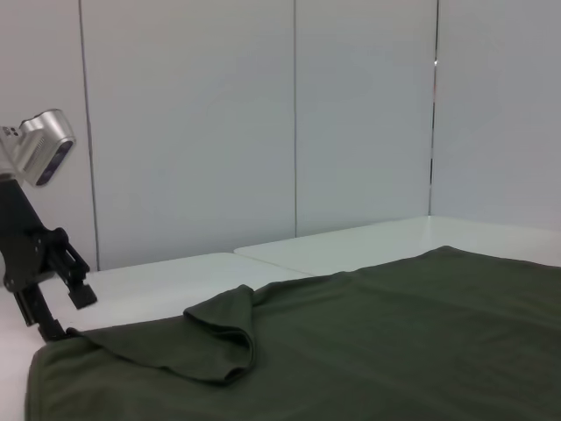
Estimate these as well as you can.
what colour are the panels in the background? Pale grey or white
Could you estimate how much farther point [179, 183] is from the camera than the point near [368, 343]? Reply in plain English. From the viewpoint, point [179, 183] is farther than the point near [368, 343] by approximately 447 mm.
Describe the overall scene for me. A dark green cloth is spread over a white surface, with one bit near its far edge folded over. A black gripper with a silver part above it reaches in from the left, its tips by the cloth's edge. Plain pale panels with thin vertical seams stand behind.
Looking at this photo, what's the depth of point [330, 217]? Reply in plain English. The estimated depth of point [330, 217] from the camera is 1162 mm.
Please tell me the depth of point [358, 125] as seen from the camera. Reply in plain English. In this image, the depth of point [358, 125] is roughly 1178 mm.
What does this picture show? A robot gripper at the edge of a dark green piece of fabric laid out on a white surface.
